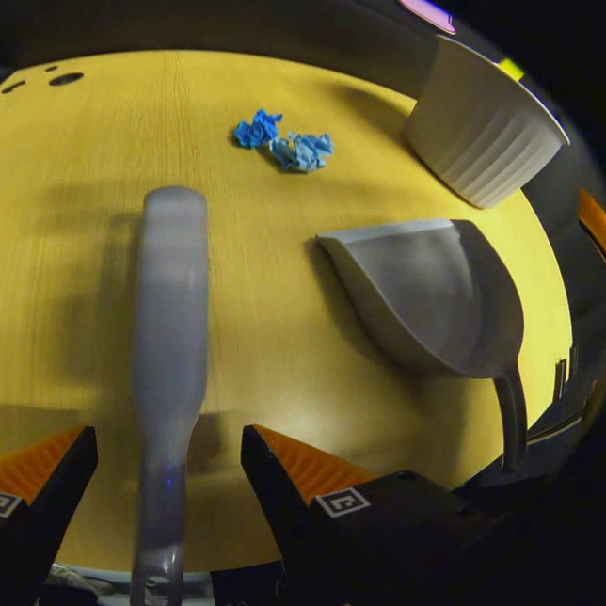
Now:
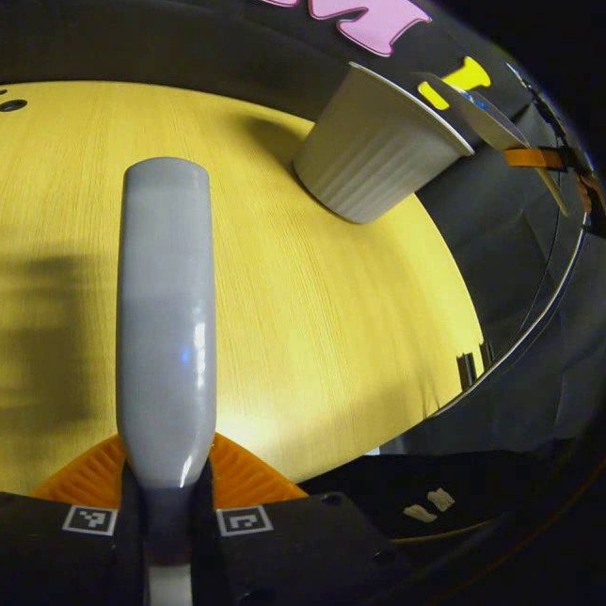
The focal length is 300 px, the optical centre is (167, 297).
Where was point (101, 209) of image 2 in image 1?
hidden
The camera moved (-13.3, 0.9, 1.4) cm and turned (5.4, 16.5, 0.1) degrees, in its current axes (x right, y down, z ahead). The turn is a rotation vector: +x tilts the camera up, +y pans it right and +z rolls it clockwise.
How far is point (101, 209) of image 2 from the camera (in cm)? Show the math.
Match in image 1: hidden, so can't triangulate
Depth by eye ≈ 32.4 cm
